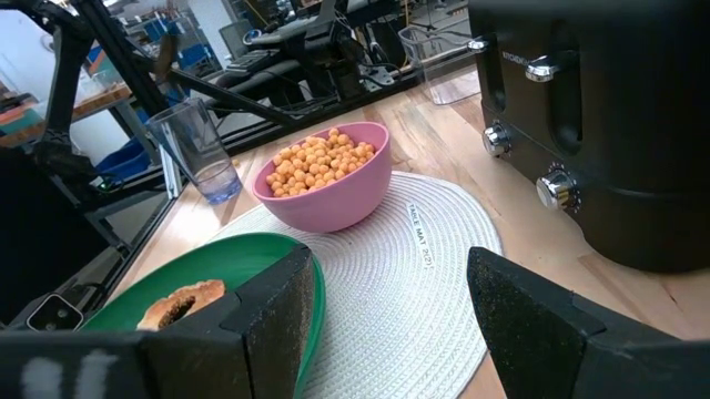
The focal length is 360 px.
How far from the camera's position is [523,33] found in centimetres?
25.2

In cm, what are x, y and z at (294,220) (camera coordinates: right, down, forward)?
(-6.1, 1.8, 34.8)

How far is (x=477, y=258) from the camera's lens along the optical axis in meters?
0.097

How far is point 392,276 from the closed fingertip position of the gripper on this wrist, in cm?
19.9

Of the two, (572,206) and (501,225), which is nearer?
(572,206)

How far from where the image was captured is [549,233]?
28.2 centimetres

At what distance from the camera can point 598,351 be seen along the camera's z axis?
55mm

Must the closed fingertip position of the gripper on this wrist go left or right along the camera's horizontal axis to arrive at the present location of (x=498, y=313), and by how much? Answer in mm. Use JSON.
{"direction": "right", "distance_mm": 23}

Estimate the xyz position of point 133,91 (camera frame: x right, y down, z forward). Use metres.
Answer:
(-0.437, -0.216, 0.693)

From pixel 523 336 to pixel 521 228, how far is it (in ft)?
0.799

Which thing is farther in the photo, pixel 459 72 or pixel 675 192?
pixel 459 72

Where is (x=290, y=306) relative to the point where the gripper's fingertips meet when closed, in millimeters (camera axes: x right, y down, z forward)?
(-26, 5, -29)

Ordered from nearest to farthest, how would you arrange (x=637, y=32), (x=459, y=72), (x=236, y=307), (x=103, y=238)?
(x=236, y=307)
(x=637, y=32)
(x=459, y=72)
(x=103, y=238)

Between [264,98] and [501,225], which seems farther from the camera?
[264,98]

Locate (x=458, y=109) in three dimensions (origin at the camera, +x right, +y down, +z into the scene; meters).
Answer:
(0.156, -0.144, 0.555)

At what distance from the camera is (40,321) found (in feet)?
1.155

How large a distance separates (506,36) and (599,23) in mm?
103

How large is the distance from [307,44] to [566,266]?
23.64 inches

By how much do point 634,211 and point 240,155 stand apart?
2.304 ft

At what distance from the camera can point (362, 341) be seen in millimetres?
257

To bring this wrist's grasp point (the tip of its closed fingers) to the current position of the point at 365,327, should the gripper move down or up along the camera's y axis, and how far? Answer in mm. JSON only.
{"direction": "down", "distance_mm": 75}

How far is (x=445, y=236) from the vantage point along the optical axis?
1.051ft

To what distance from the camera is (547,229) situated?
28.6 cm

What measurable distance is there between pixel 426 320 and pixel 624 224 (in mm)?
139

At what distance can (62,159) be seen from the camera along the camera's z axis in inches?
29.16

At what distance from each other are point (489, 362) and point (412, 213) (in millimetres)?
176

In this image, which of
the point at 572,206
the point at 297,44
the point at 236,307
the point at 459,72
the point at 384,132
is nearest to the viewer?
the point at 236,307
